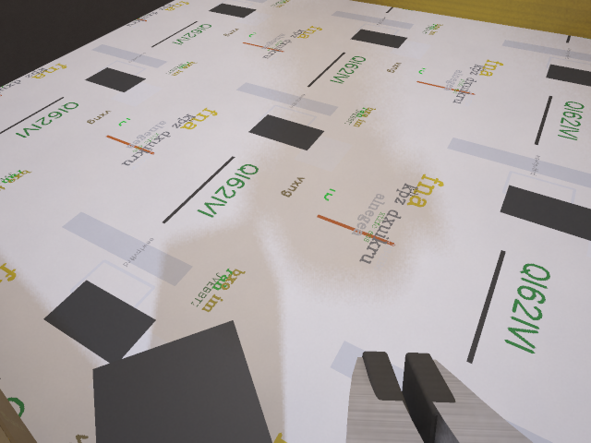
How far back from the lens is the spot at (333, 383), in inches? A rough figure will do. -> 6
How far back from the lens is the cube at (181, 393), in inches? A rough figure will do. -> 5
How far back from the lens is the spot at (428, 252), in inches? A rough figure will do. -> 8
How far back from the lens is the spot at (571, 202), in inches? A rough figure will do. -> 9
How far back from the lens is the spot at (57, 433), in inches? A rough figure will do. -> 6
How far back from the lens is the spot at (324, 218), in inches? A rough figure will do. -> 9
